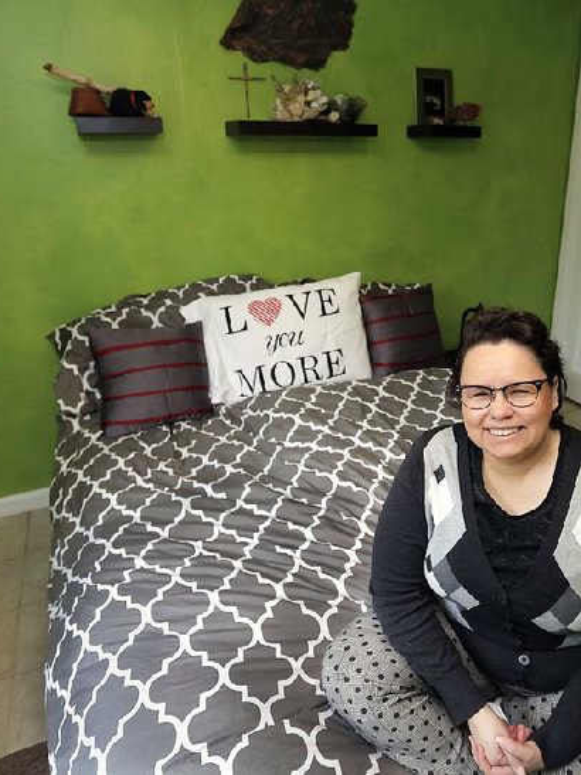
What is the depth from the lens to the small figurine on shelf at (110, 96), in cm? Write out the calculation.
Opposite edges: (43, 69), (154, 102)
Physical size across the line of sight: about 39.8 cm
Size in the image = sqrt((154 - 43)^2 + (102 - 69)^2) = 116 px
Focal length: about 590 px
Depth = focal length * physical size / size in the image = 590 * 39.8 / 116 = 202.4 cm
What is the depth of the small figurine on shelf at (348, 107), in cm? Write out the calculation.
Opposite edges: (327, 108), (366, 108)
Physical size across the line of sight: about 15.5 cm
Size in the image = 366 - 327 = 39 px
Depth = focal length * physical size / size in the image = 590 * 15.5 / 39 = 234.5 cm
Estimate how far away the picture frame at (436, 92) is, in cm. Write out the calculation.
Opposite edges: (433, 67), (435, 124)
Physical size across the line of sight: about 25.4 cm
Size in the image = sqrt((435 - 433)^2 + (124 - 67)^2) = 57 px
Depth = focal length * physical size / size in the image = 590 * 25.4 / 57 = 262.9 cm
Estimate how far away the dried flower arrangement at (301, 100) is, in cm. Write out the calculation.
Opposite edges: (274, 100), (329, 100)
Physical size across the line of sight: about 21.6 cm
Size in the image = 329 - 274 = 55 px
Depth = focal length * physical size / size in the image = 590 * 21.6 / 55 = 231.7 cm
